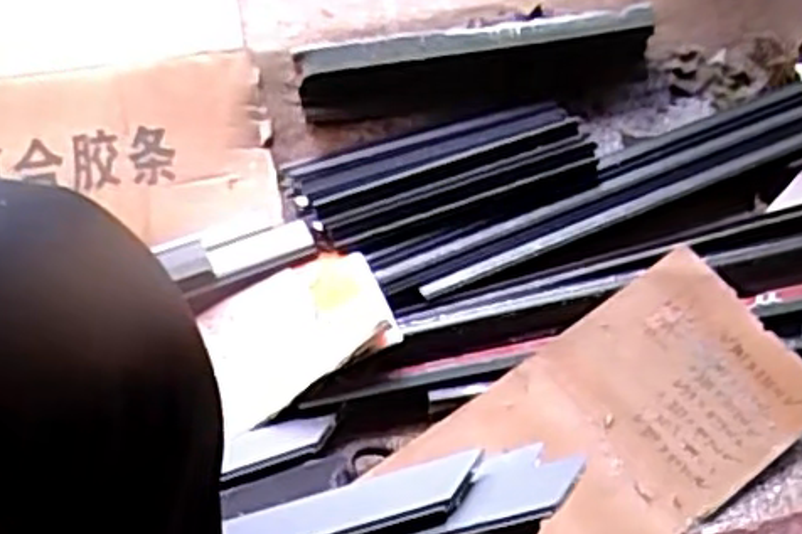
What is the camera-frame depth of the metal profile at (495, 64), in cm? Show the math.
Opposite edges: (297, 91), (647, 43)
True size parallel to the image plane ≈ 36.3 cm
Size in the image = √((647 − 297)² + (91 − 43)²) = 353 px
Focal length ≈ 980 px
Distance from the camera = focal length × true size ÷ size in the image = 980 × 36.3 ÷ 353 = 100.8 cm
